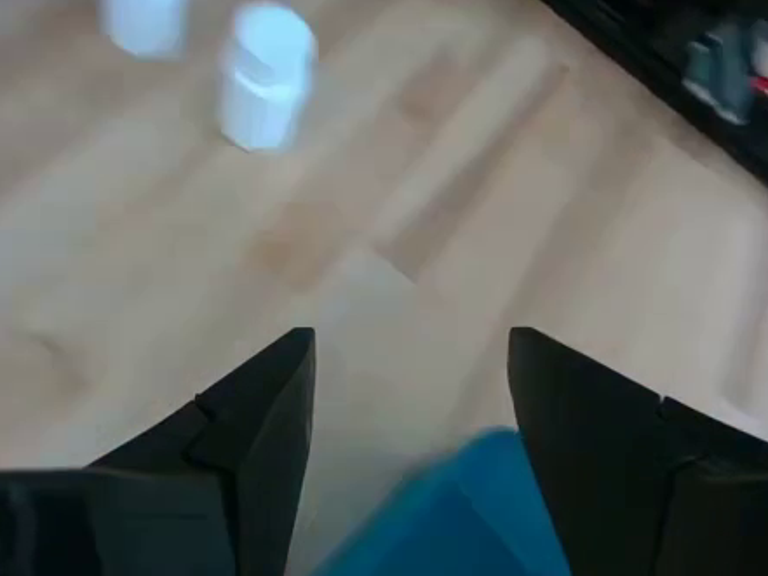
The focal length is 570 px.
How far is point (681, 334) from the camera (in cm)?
36.6
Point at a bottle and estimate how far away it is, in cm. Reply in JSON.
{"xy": [267, 65], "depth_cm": 25.8}
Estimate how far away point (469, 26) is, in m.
0.415
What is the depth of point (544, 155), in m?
0.389
